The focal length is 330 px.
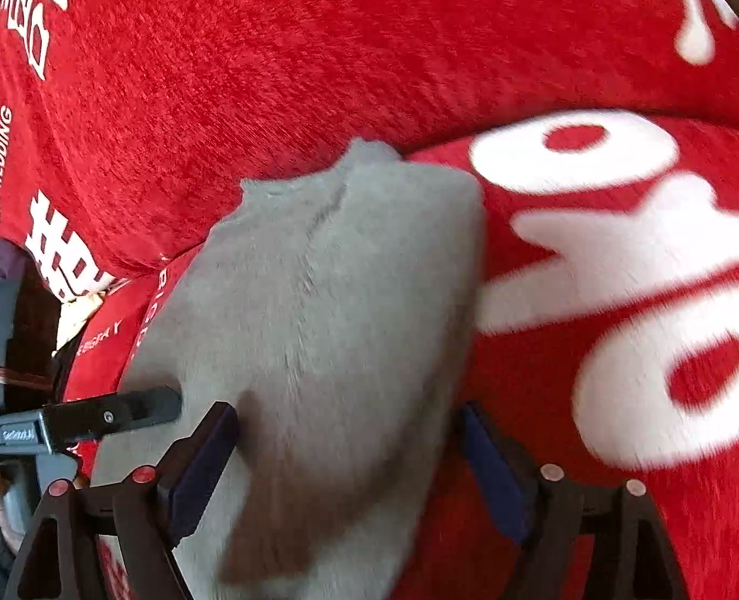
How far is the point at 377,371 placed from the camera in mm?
105

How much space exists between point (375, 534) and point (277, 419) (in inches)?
2.01

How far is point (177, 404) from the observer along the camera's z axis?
0.408ft

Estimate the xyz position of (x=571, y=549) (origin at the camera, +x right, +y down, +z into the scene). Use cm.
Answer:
(4.1, 4.7, 4.2)

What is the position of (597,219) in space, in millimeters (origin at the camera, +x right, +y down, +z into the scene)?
(89, -32, 104)

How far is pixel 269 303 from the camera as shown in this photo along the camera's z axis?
136 mm

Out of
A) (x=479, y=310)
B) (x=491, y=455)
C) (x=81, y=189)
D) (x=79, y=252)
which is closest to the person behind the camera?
(x=491, y=455)

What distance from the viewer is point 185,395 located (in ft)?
0.42

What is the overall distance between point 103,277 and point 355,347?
545 millimetres

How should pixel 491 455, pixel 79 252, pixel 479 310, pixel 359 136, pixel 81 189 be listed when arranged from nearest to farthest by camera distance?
1. pixel 491 455
2. pixel 479 310
3. pixel 359 136
4. pixel 81 189
5. pixel 79 252

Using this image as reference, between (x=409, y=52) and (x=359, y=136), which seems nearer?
(x=409, y=52)

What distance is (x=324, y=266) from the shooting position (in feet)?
0.44

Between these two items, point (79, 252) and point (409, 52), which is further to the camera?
point (79, 252)

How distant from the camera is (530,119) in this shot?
150mm

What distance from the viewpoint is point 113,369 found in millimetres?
379

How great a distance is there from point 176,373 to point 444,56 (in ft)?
0.67

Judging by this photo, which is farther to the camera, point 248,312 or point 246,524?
point 248,312

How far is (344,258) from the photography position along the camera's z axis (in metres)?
0.13

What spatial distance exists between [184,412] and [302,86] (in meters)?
0.18

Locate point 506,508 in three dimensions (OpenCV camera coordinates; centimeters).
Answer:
(3.5, 5.0, 6.5)

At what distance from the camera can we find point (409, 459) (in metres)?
0.10

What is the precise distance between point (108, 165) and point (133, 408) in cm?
24.8

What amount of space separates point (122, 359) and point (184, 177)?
1.056 feet
